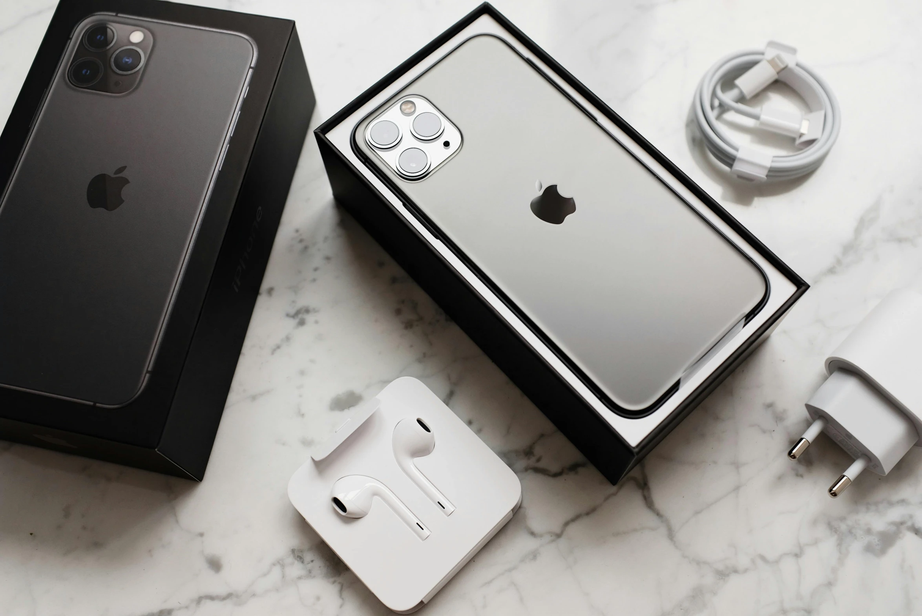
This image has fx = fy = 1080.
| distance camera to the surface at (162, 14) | 428 millimetres |
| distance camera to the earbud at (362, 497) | 403 millimetres |
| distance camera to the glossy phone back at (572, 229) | 402 millimetres |
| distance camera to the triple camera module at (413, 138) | 412 millimetres |
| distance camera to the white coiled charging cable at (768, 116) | 452 millimetres |
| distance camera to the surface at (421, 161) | 408 millimetres |
